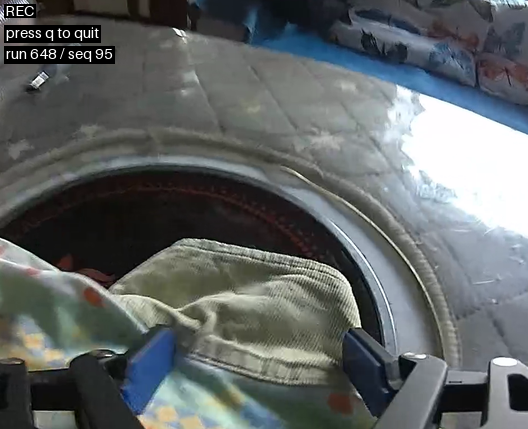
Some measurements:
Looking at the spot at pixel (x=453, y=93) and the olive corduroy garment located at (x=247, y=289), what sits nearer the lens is the olive corduroy garment located at (x=247, y=289).
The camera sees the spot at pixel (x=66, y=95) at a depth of 0.35 m.
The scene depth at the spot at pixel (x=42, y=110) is 0.32 m.
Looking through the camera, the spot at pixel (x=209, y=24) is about 1.30 m away.
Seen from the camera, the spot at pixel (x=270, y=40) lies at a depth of 1.38 m.
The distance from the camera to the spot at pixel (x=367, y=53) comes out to 1.44 m.
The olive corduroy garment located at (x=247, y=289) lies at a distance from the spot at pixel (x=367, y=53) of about 1.46 m.
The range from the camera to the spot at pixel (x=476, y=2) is 1.34 m.
